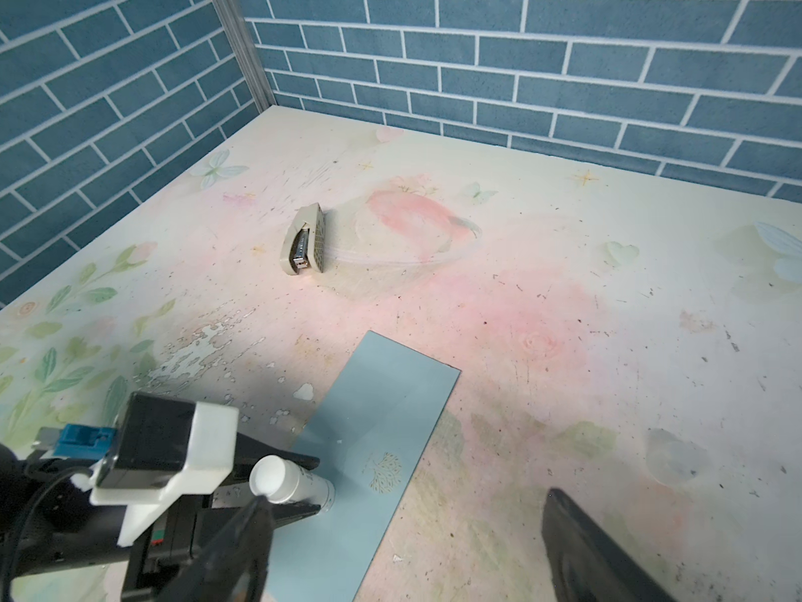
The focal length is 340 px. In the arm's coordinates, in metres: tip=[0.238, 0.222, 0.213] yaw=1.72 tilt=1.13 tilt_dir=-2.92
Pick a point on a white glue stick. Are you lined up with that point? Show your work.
White glue stick: at (282, 481)
Where the gripper would land if lowered straight down: (440, 563)
Offset right in the image ≈ -0.092 m
Offset up in the image ≈ 0.036 m
Image right, in the arm's axes = (cos(yaw), sin(yaw)) = (cos(1.72), sin(1.72)) = (-0.149, 0.989)
Image up, in the arm's axes = (-sin(yaw), cos(yaw)) = (-0.989, -0.149)
Move = offset right × image right + offset up × image up = -0.092 × (-0.149, 0.989) + 0.036 × (-0.989, -0.149) = (-0.022, -0.096) m
New position = tip + move = (0.238, 0.222) + (-0.022, -0.096) = (0.216, 0.126) m
Distance to move = √((-0.022)² + (-0.096)²) = 0.098 m
Lined up (within 0.02 m)? 0.098 ≥ 0.02, so no
